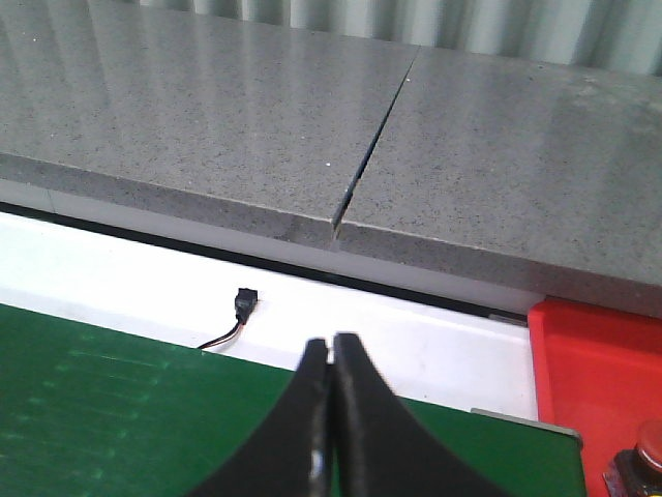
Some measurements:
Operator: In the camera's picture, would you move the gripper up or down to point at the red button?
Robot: Down.
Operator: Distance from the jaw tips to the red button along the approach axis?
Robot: 18.9 cm.
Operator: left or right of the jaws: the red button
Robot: Right.
